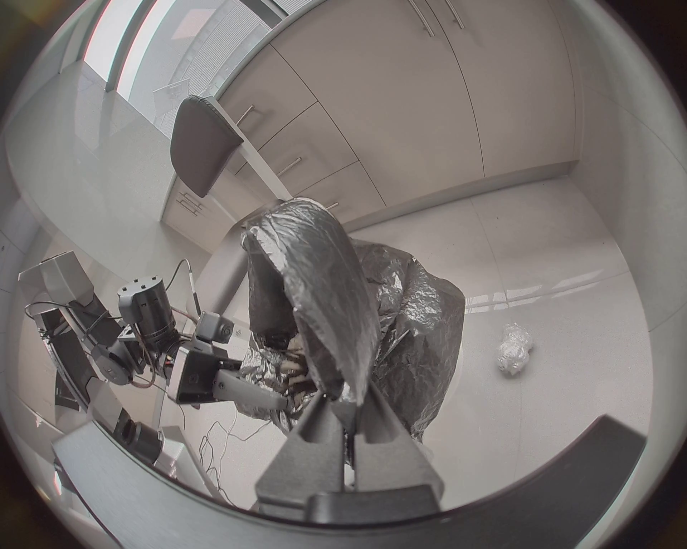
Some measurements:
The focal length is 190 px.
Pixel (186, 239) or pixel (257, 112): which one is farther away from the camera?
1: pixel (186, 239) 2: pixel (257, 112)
1: pixel (186, 239)
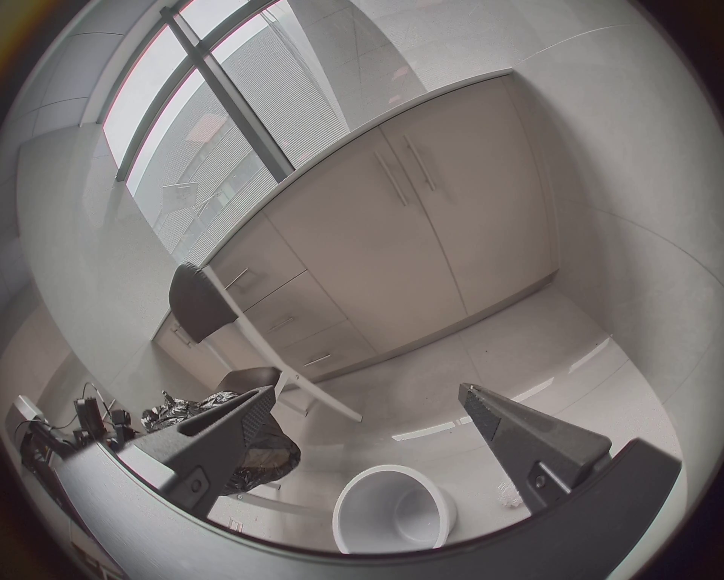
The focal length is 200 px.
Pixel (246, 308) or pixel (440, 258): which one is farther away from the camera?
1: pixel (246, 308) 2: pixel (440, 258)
1: pixel (246, 308)
